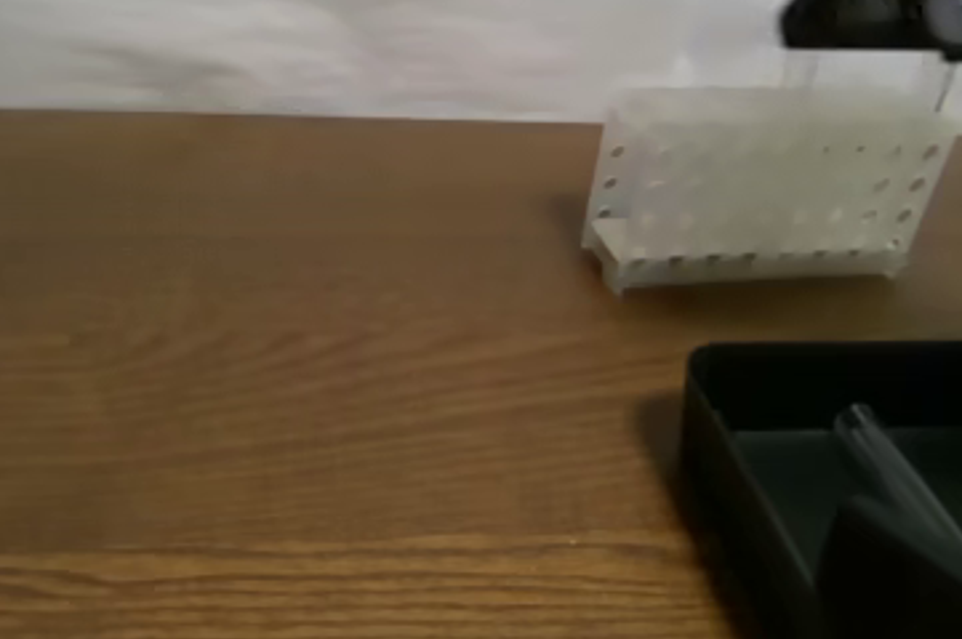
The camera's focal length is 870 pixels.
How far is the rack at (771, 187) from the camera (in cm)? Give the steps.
True size ≈ 18.5 cm
Edges: (591, 179), (948, 158)
Apparent size = √((948 - 591)² + (179 - 158)²) = 358 px
Depth = focal length × true size / apparent size = 870 × 18.5 / 358 = 45.0 cm
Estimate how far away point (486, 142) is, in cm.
61.5
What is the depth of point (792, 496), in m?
0.335
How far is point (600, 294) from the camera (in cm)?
45.6
